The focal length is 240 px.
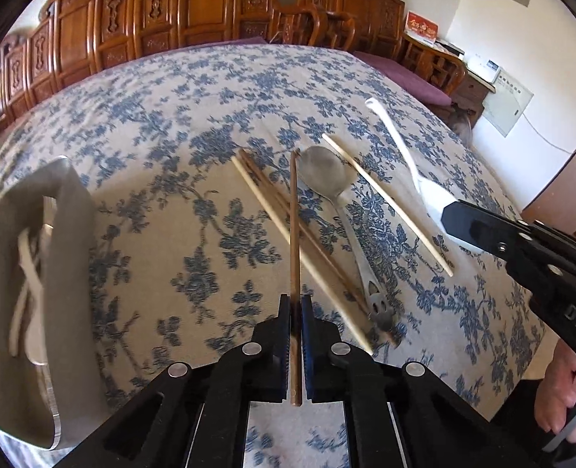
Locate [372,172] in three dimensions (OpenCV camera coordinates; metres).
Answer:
(0.086, -0.064, 0.229)

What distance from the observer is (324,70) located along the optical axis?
0.395 m

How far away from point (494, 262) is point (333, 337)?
23.5 cm

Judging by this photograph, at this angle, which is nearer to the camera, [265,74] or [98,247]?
[98,247]

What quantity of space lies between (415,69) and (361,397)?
1.551m

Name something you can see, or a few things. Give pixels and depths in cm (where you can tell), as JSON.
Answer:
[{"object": "grey utensil tray", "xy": [63, 250]}, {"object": "metal spoon", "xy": [328, 176], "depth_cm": 20.0}, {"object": "pale chopstick", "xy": [392, 202], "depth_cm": 20.2}, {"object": "dark brown chopstick", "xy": [294, 226], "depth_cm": 15.8}]

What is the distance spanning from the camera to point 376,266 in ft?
0.554

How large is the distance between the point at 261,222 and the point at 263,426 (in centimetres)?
13.8

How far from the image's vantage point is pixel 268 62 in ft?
1.274

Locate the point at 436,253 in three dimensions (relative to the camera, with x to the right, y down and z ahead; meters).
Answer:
(0.129, 0.016, 0.180)

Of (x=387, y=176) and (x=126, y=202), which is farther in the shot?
(x=387, y=176)

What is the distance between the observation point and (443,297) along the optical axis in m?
0.160

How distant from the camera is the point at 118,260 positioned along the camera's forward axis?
14.4cm

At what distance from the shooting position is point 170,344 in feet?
0.397

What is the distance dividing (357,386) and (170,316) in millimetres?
118

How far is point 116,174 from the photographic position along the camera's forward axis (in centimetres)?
18.7

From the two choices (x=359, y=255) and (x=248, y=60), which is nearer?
(x=359, y=255)

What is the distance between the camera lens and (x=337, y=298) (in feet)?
0.494
